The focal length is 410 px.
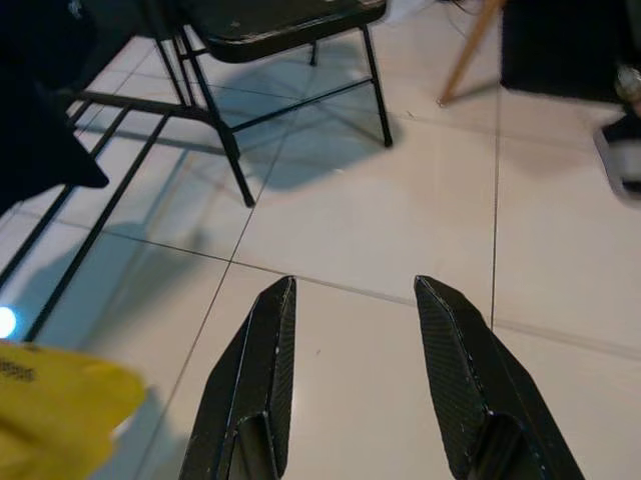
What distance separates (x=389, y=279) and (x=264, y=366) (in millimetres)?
814

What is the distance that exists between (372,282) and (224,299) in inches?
12.28

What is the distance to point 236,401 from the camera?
70 mm

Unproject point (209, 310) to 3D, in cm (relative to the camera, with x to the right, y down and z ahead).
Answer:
(-22.4, 15.2, 82.1)

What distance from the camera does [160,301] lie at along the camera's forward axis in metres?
0.836

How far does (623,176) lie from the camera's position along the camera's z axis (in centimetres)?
98.1

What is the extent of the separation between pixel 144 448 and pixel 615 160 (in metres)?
1.247

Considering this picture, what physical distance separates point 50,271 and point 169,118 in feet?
1.739

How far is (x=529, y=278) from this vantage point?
0.867 metres

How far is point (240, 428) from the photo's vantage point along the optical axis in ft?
0.217

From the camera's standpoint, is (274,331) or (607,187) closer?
(274,331)

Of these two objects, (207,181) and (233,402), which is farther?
(207,181)

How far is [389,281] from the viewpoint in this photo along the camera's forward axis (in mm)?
870

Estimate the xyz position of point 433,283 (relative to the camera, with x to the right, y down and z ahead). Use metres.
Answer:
(0.030, 0.012, 0.105)

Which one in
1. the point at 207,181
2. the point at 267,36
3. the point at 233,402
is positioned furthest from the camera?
the point at 207,181

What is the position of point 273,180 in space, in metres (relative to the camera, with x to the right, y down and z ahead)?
(-0.117, -0.142, 1.029)

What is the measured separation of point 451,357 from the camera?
0.083 m

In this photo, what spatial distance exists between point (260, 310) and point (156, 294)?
2.707ft

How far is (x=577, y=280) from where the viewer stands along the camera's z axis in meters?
0.863

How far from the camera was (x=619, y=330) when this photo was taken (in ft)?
2.677

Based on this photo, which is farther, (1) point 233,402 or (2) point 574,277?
(2) point 574,277

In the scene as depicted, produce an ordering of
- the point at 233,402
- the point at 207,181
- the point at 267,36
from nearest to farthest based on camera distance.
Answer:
the point at 233,402, the point at 267,36, the point at 207,181

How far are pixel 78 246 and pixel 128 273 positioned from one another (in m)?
0.139
